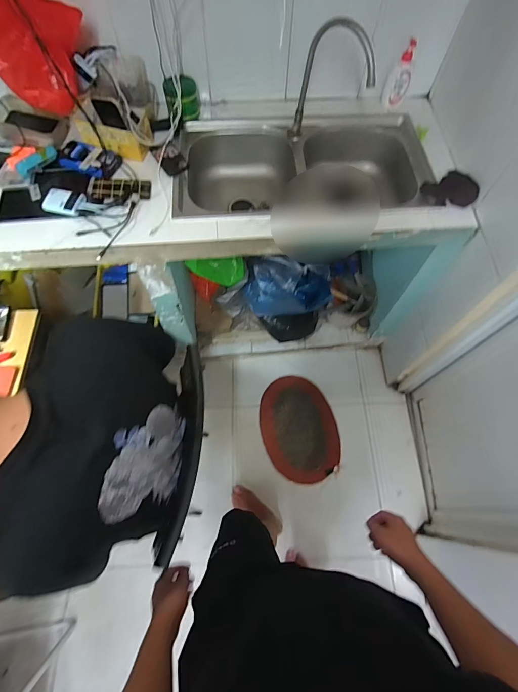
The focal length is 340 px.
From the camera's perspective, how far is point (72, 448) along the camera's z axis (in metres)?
0.491

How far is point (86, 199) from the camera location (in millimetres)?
915

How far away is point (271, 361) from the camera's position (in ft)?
5.202

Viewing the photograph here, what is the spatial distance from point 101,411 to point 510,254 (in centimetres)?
98.2

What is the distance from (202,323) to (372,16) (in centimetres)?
112.9

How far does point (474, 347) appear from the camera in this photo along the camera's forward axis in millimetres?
1111

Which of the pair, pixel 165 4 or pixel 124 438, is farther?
pixel 165 4

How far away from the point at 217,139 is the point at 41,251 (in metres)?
0.631

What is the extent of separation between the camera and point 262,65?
104.2 cm

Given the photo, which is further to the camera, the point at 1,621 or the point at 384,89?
the point at 1,621

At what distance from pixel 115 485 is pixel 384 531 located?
1.573ft

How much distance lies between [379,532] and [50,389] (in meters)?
0.612

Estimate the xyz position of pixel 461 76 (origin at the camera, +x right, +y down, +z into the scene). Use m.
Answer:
(0.571, -0.761, 0.967)

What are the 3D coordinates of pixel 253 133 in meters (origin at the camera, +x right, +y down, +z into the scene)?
(-0.018, -0.666, 1.074)

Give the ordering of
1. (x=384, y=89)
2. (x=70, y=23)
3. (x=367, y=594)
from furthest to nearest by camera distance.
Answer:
(x=384, y=89) > (x=70, y=23) > (x=367, y=594)

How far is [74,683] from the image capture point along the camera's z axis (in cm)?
110.4

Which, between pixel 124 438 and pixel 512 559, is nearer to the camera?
pixel 124 438

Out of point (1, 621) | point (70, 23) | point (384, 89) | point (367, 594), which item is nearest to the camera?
point (367, 594)

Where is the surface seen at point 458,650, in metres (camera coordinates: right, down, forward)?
(0.267, 0.407, 0.458)

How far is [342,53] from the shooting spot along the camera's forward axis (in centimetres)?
102.6

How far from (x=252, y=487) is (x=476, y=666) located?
3.361 ft

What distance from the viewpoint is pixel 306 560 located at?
4.177ft

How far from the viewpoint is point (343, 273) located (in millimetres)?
1509
